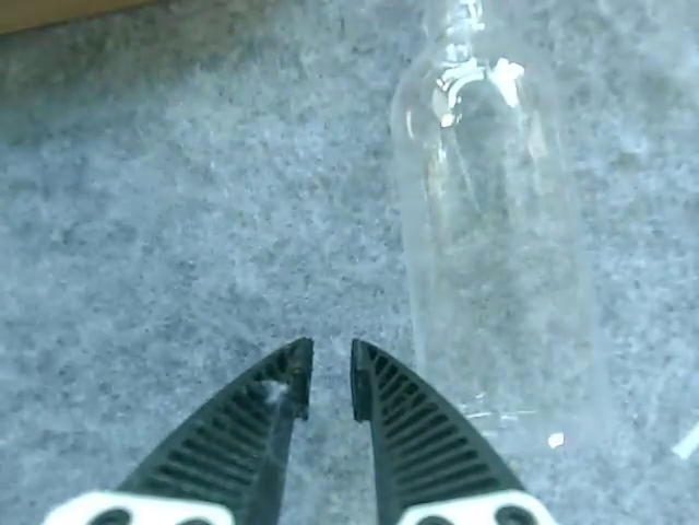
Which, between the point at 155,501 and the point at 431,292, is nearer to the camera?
the point at 155,501

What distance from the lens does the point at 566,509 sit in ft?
0.425

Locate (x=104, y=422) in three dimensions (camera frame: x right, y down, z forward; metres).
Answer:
(-0.070, 0.043, 0.134)

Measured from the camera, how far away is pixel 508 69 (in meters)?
0.148

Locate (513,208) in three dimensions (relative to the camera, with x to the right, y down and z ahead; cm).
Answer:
(4.4, -1.6, 14.2)

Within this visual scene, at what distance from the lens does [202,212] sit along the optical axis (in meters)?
0.142

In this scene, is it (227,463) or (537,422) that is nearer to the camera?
(227,463)

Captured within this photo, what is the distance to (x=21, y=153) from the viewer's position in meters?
0.145

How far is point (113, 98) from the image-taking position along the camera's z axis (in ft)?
0.482

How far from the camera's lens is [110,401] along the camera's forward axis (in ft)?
0.441

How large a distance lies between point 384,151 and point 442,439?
0.084 meters

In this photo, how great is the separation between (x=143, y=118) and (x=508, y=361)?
0.413 ft

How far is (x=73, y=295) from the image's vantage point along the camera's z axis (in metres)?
0.139

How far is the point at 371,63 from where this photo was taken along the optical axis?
0.148 metres

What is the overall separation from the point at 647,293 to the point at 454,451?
0.083 meters

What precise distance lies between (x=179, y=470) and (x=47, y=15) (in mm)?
137

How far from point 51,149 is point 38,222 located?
0.022 meters

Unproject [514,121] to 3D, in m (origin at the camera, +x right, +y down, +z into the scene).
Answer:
(0.045, -0.041, 0.145)

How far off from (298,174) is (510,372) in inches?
3.21

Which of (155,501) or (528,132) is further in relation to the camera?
(528,132)

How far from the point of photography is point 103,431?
13.3 centimetres
